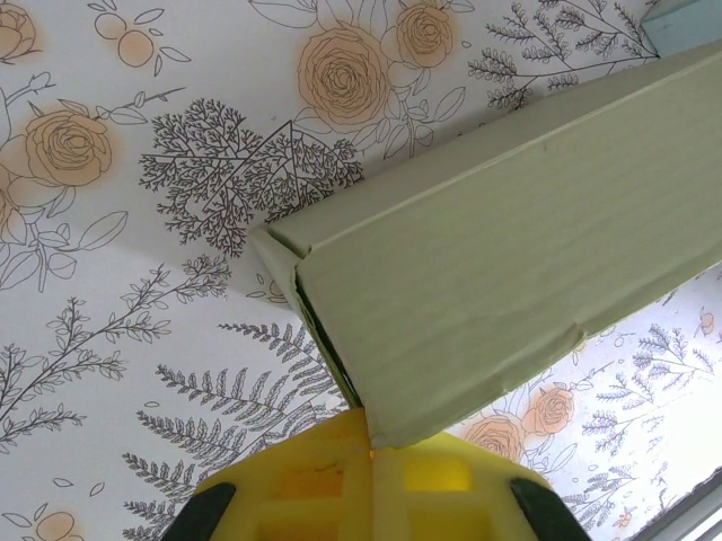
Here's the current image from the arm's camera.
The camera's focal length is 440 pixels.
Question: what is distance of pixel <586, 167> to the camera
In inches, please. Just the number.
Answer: 4.2

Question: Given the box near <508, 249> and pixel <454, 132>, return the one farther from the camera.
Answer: pixel <454, 132>

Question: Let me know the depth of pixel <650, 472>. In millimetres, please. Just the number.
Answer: 269

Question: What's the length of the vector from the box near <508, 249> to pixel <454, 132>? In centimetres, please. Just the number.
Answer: 11.8

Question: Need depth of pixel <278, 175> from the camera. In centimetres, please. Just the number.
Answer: 17.8

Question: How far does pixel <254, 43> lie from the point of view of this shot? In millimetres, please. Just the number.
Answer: 168

